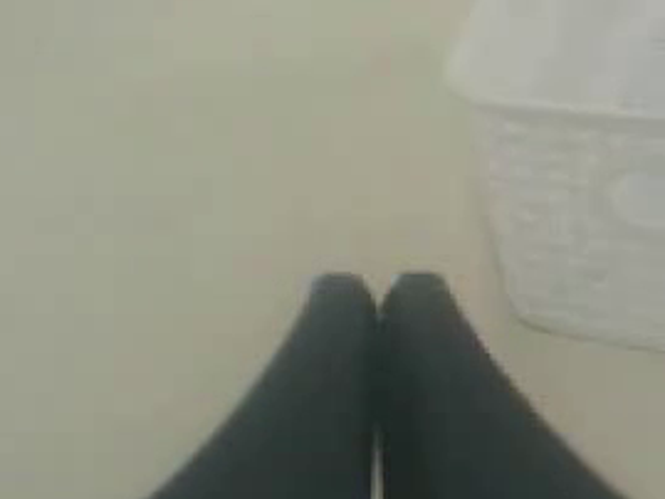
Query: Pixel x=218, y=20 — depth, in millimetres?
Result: 541 mm
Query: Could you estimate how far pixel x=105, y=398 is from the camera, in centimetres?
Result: 37.9 cm
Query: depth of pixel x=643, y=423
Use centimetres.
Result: 33.9 cm
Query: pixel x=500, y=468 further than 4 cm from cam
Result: yes
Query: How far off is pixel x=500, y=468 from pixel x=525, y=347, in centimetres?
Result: 29.0 cm
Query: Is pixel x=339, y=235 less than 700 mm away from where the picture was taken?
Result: yes
